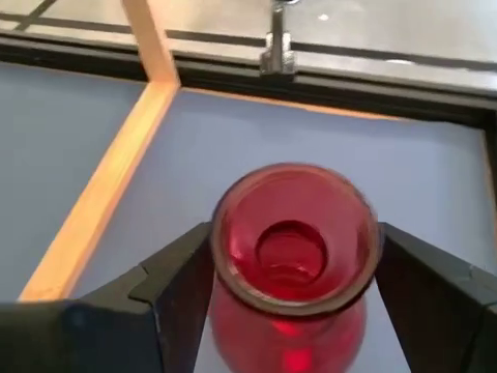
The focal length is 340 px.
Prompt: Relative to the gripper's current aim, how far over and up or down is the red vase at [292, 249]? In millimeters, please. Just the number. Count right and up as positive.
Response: (0, -3)

